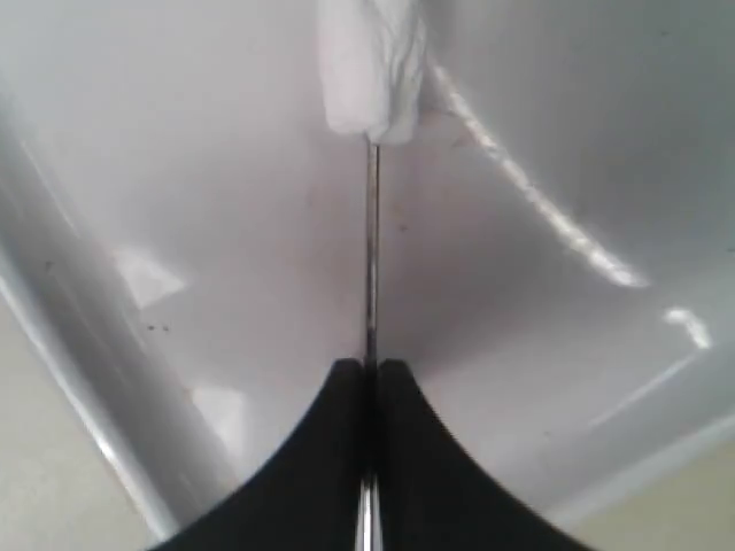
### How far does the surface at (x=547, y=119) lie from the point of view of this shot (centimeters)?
Approx. 13 cm

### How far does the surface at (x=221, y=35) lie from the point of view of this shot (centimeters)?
Approx. 11 cm

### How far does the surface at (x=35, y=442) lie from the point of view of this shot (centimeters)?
Approx. 12 cm

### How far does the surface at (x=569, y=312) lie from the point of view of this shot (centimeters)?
Approx. 14 cm

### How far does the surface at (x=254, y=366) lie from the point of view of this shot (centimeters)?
Approx. 13 cm

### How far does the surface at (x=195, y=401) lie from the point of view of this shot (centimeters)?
Approx. 13 cm

